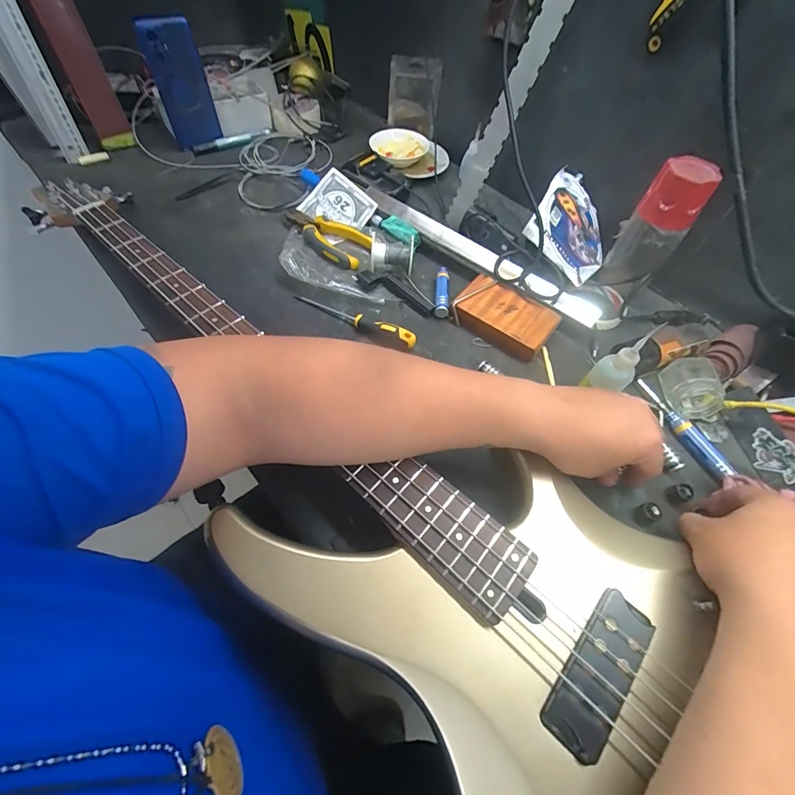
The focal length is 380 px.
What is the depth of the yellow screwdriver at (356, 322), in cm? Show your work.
Edges: (296, 299), (416, 337)
True size across the line of sight ≈ 15.9 cm
Size in pixels = sqrt((416 - 296)^2 + (337 - 299)^2) = 126 px
Depth = focal length * true size / size in pixels = 380 * 15.9 / 126 = 48.0 cm
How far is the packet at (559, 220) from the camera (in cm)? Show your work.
Edges: (541, 200), (602, 260)
True size across the line of sight ≈ 12.0 cm
Size in pixels = sqrt((602 - 541)^2 + (260 - 200)^2) = 86 px
Depth = focal length * true size / size in pixels = 380 * 12.0 / 86 = 53.0 cm
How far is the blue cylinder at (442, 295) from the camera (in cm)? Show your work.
Edges: (443, 266), (441, 318)
True size across the line of sight ≈ 7.0 cm
Size in pixels = sqrt((443 - 441)^2 + (318 - 266)^2) = 52 px
Depth = focal length * true size / size in pixels = 380 * 7.0 / 52 = 51.2 cm
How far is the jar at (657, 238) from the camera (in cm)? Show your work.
Edges: (707, 159), (610, 299)
True size across the line of sight ≈ 21.6 cm
Size in pixels = sqrt((707 - 610)^2 + (299 - 159)^2) = 170 px
Depth = focal length * true size / size in pixels = 380 * 21.6 / 170 = 48.3 cm
